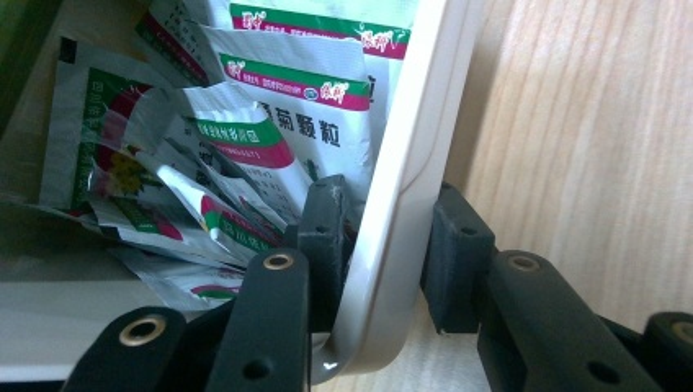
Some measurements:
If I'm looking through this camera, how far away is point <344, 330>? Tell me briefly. 7.4 centimetres from the camera.
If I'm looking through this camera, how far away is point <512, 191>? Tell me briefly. 11.7 centimetres from the camera.
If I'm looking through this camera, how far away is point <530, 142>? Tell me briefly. 11.7 centimetres from the camera.
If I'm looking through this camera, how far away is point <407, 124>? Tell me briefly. 7.4 centimetres from the camera.
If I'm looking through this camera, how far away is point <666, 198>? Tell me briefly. 9.0 centimetres from the camera.
